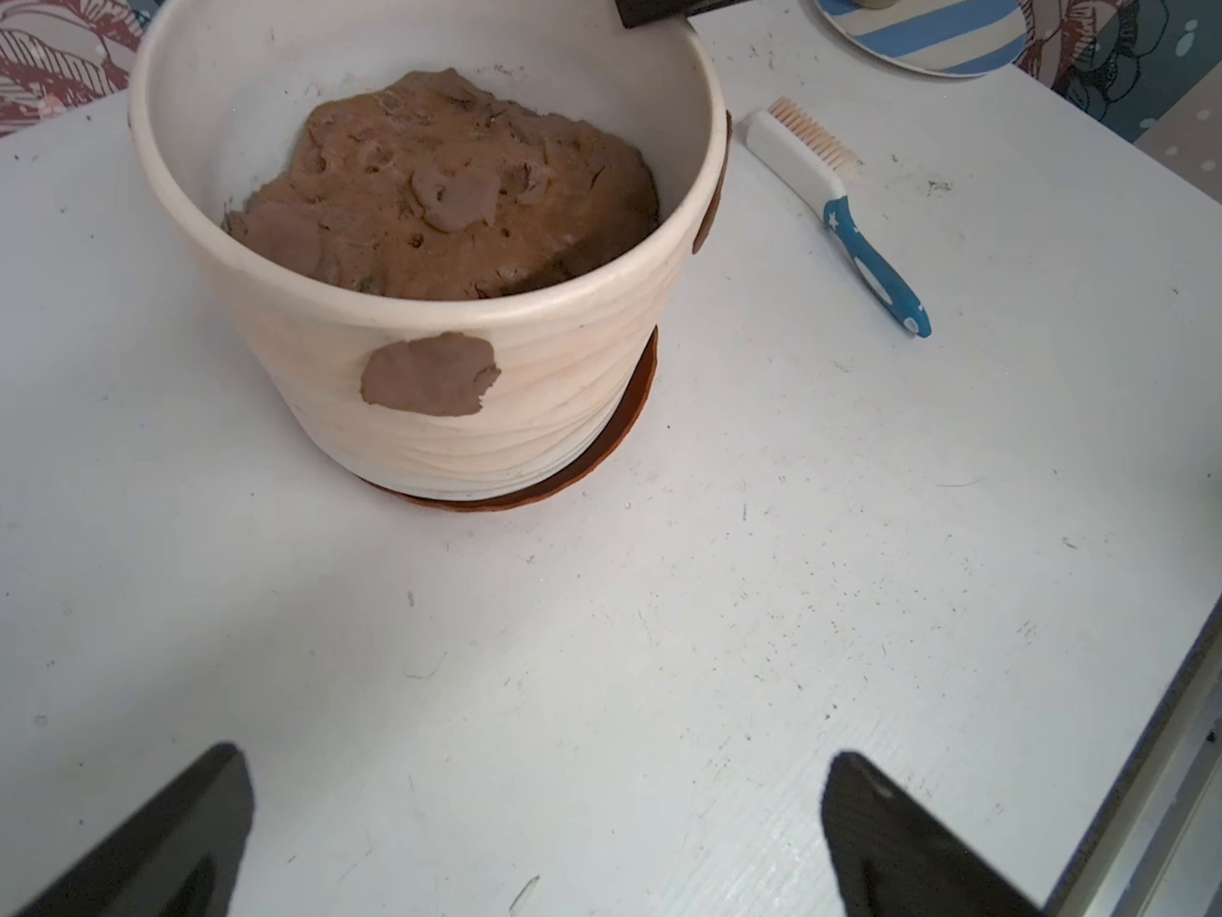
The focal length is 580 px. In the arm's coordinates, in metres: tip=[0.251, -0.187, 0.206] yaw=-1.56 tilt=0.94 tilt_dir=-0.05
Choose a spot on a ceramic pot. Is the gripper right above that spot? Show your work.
Ceramic pot: pixel (531, 413)
Where the gripper would land: (508, 763)
Offset right in the image: about 0.003 m
Offset up in the image: about 0.107 m
Image right, in the arm's axes = (cos(yaw), sin(yaw)) = (cos(-1.56), sin(-1.56)) = (0.011, -1.000)
Image up, in the arm's axes = (-sin(yaw), cos(yaw)) = (1.000, 0.011)
Move = offset right * image right + offset up * image up = 0.003 * (0.011, -1.000) + 0.107 * (1.000, 0.011) = (0.107, -0.002) m
Goal = tip + move = (0.251, -0.187) + (0.107, -0.002) = (0.358, -0.189) m
Length of the move = sqrt(0.107^2 + (-0.002)^2) = 0.107 m
Lined up (within 0.02 m)? 0.107 >= 0.02, so no
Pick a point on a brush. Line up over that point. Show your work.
Brush: pixel (855, 241)
Where the gripper would land: (508, 763)
Offset right in the image: about 0.232 m
Offset up in the image: about 0.296 m
Image right, in the arm's axes = (cos(yaw), sin(yaw)) = (cos(-1.56), sin(-1.56)) = (0.011, -1.000)
Image up, in the arm's axes = (-sin(yaw), cos(yaw)) = (1.000, 0.011)
Move = offset right * image right + offset up * image up = 0.232 * (0.011, -1.000) + 0.296 * (1.000, 0.011) = (0.299, -0.229) m
Goal = tip + move = (0.251, -0.187) + (0.299, -0.229) = (0.550, -0.416) m
Length of the move = sqrt(0.299^2 + (-0.229)^2) = 0.377 m
Lined up already (within 0.02 m)? 0.377 >= 0.02, so no
